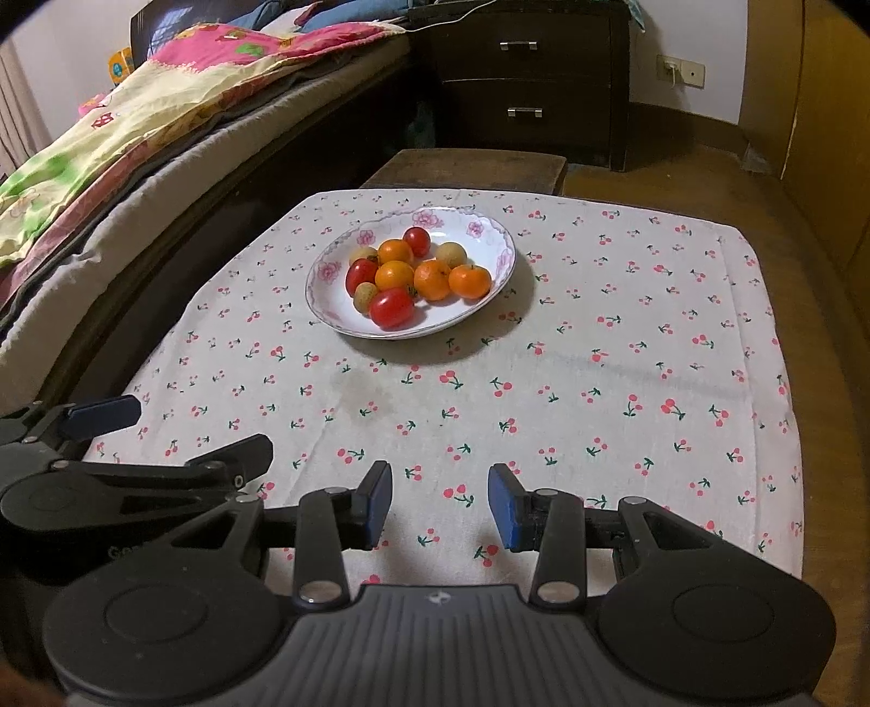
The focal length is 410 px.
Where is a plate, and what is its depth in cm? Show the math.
Location: (488, 244)
Edges: (305, 289), (515, 259)
Size in pixels = sqrt((515 - 305)^2 + (289 - 259)^2) = 212 px
True size: about 18.0 cm
Distance = focal length * true size / size in pixels = 410 * 18.0 / 212 = 34.8 cm
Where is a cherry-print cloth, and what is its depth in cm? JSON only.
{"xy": [623, 366], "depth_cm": 27.4}
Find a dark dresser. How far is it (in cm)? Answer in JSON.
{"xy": [527, 74], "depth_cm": 80.1}
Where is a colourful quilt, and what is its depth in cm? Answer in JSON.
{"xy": [210, 67], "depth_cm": 52.7}
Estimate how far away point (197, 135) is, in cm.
40.2
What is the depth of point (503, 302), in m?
0.33
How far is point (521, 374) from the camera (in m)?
0.29
